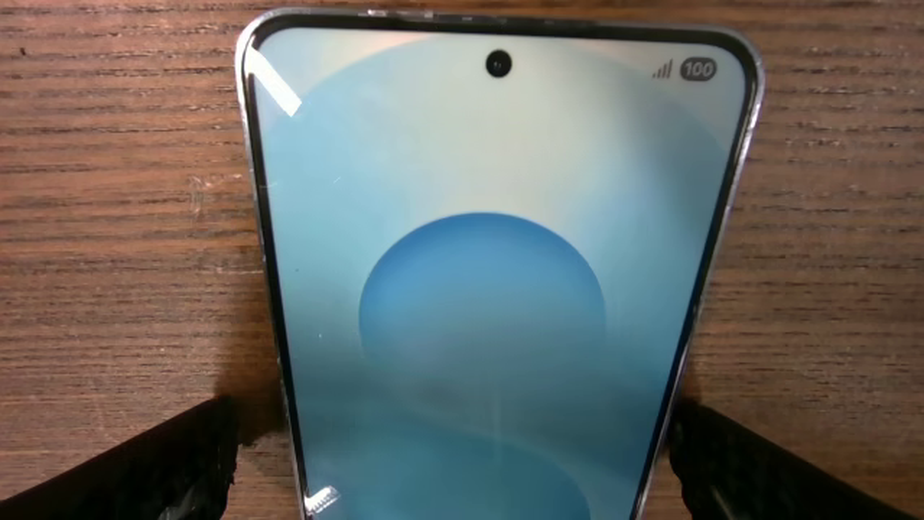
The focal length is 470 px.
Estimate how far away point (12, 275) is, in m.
0.087
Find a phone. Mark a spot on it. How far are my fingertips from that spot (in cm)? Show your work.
Where the fingertips would meet: pixel (458, 426), depth ≈ 9.5 cm
Phone: pixel (498, 156), depth ≈ 7.1 cm
Forward = object depth - fingertip depth = 7.1 - 9.5 = -2.4 cm
Right of the fingertips ≈ 0.6 cm
Down from the fingertips ≈ -4.9 cm
Total distance = √(forward² + right² + down²) = √((-2.4)² + 0.6² + (-4.9)²) = 5.5 cm
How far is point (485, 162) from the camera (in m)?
0.071
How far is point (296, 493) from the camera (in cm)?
10.8
